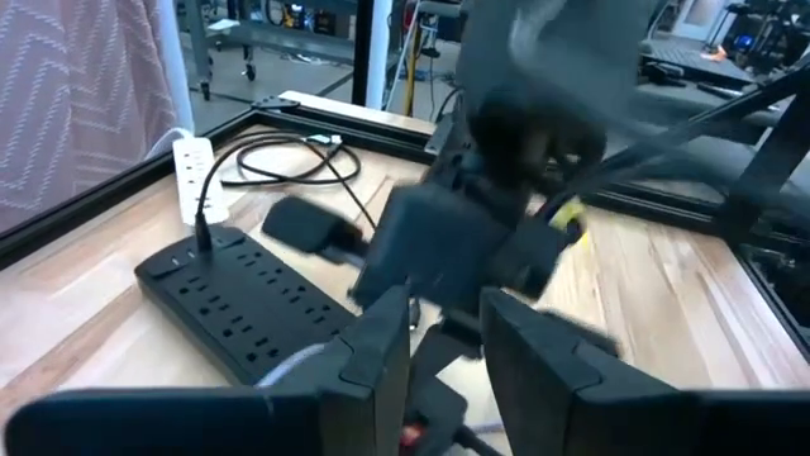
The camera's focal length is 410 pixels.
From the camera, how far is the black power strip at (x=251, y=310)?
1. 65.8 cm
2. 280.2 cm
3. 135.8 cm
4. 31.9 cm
4.
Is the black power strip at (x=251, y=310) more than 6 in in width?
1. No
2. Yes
1.
